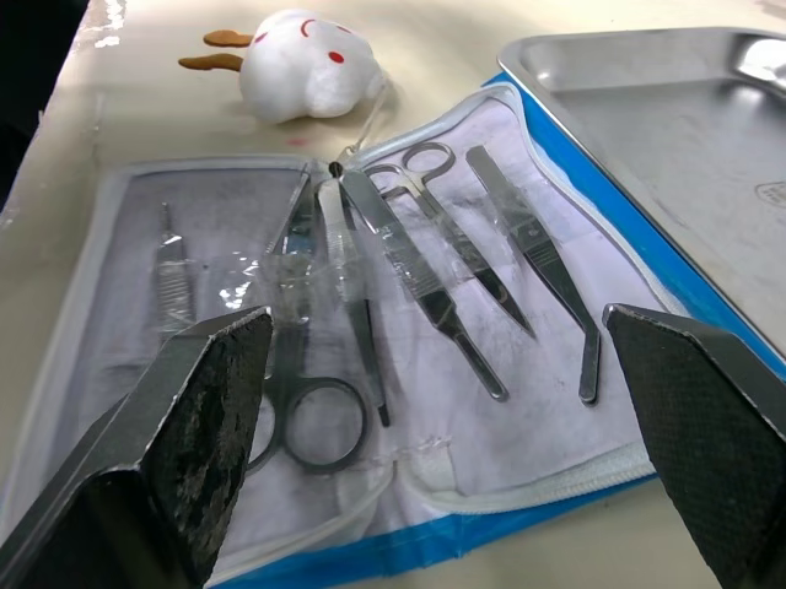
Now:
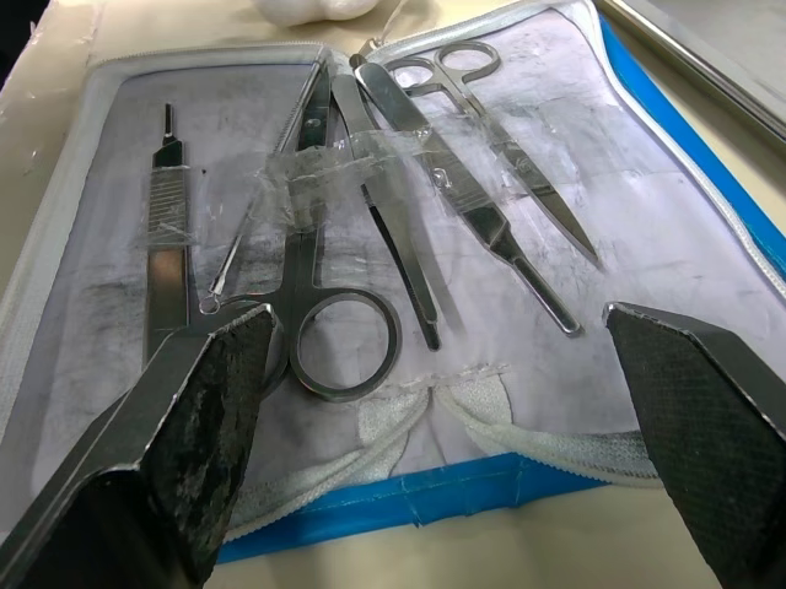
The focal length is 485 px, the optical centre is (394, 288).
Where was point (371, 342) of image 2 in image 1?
[348, 421]
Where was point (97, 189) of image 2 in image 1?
[111, 281]
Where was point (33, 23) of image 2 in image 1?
[41, 112]
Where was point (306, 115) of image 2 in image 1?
[294, 221]
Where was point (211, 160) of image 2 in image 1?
[211, 256]
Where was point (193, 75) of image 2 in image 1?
[193, 174]
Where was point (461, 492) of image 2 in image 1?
[418, 547]
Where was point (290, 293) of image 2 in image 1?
[280, 381]
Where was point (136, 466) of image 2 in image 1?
on the gripper
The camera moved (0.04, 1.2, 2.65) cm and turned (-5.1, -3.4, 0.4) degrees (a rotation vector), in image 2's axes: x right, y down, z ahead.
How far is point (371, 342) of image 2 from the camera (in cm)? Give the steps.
In image 1: (348, 421)
Lens distortion: small
Corrected for the turn = (348, 421) rotated by (5.1, 3.4, -0.4) degrees = (378, 375)
Disparity in y = 375 - 342 = 33 px
Pixels from centre = 375 - 288 = 87 px
Depth = (focal length · move down - pixels from centre · move ahead) / disparity = (485 · 1.2 - 87 · 2.65) / 33 = (582 - 230.55) / 33 = 351.45 / 33 = 10.7 cm
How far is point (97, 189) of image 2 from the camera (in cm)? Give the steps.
In image 1: (111, 281)
Lens distortion: small
Corrected for the turn = (111, 281) rotated by (5.1, 3.4, -0.4) degrees = (147, 240)
Disparity in y = 240 - 189 = 51 px
Pixels from centre = 240 - 288 = -48 px
Depth = (focal length · move down - pixels from centre · move ahead) / disparity = (485 · 1.2 - (-48) · 2.65) / 51 = (582 - (-127.2)) / 51 = 709.2 / 51 = 13.9 cm
